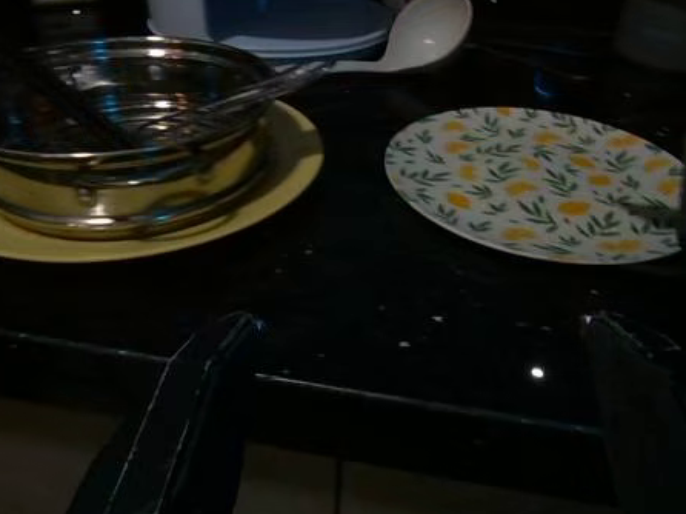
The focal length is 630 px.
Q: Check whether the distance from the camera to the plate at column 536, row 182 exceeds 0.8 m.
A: No
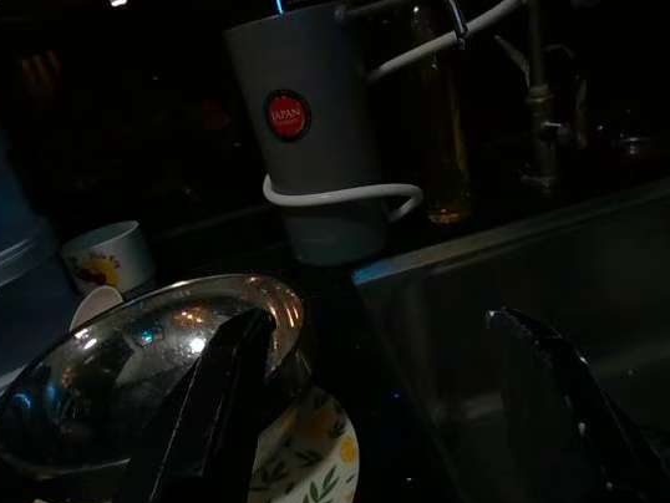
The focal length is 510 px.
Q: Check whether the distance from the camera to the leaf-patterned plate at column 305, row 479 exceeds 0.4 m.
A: No
